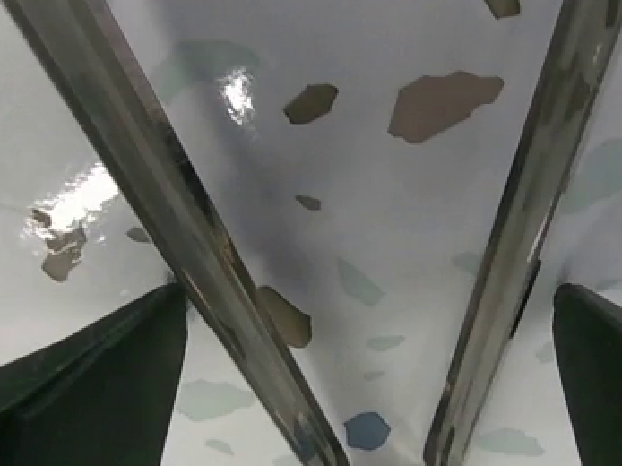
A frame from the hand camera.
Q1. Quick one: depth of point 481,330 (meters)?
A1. 0.156m

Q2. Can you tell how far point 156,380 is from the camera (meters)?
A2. 0.133m

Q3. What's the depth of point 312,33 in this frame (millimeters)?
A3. 115mm

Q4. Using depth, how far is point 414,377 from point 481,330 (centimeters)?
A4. 2.1cm

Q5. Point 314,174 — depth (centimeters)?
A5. 13.3cm

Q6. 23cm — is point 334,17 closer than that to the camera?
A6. yes

